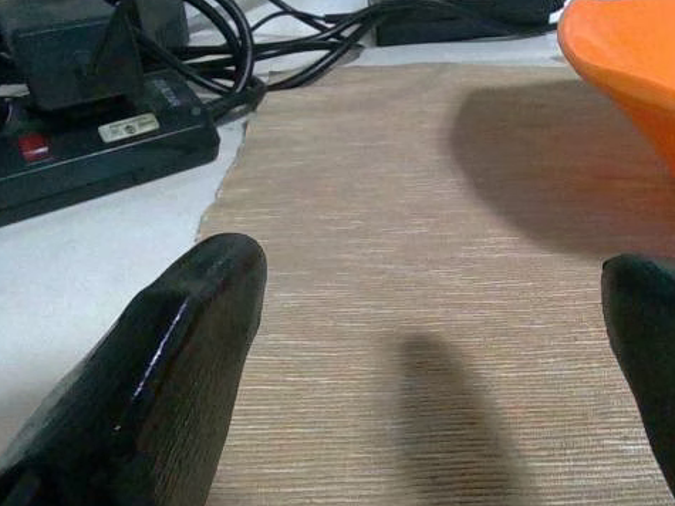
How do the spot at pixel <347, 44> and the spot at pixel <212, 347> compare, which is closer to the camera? The spot at pixel <212, 347>.
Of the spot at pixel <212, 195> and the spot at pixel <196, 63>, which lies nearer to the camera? The spot at pixel <212, 195>.
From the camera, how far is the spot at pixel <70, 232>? 23.7 cm.
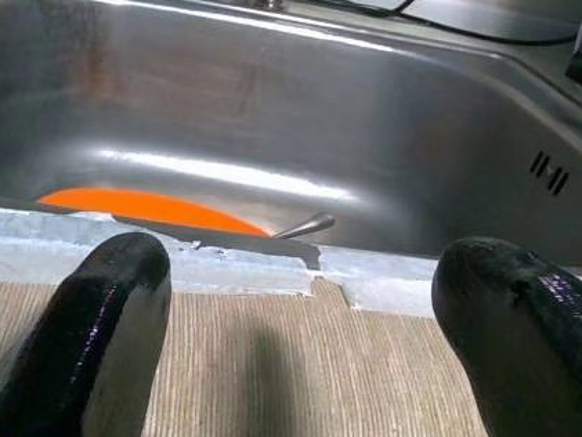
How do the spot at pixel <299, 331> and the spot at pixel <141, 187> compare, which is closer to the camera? The spot at pixel <299, 331>.
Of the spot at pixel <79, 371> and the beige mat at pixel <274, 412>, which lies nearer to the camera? The spot at pixel <79, 371>.
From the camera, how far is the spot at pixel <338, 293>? 19.7 cm.
